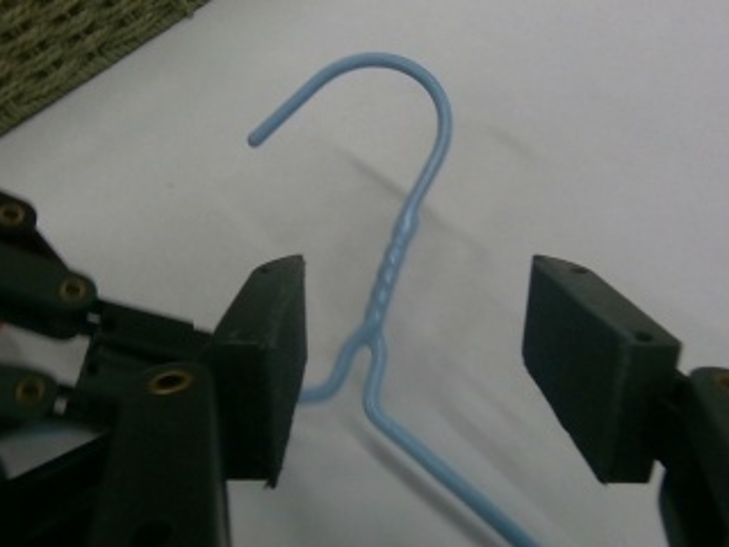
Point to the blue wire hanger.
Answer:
[390, 274]

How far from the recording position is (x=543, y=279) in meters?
0.095

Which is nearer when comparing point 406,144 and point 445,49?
point 406,144

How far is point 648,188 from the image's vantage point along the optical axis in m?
0.175

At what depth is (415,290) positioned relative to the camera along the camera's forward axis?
171mm

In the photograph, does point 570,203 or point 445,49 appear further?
point 445,49

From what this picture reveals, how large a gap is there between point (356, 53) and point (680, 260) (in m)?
0.158

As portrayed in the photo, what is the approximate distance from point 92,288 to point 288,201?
93mm

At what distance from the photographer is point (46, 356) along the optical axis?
18.1 cm

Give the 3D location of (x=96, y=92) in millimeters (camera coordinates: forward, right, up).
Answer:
(240, -130, 88)

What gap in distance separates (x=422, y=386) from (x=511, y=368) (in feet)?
0.093

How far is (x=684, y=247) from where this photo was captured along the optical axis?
0.536ft

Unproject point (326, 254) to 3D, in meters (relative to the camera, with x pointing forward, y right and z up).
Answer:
(0.183, -0.014, 0.007)

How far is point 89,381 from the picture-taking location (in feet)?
0.352

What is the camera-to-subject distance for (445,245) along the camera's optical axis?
0.177m

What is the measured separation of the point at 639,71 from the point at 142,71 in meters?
0.225

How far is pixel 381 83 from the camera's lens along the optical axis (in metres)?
0.216

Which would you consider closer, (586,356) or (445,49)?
(586,356)
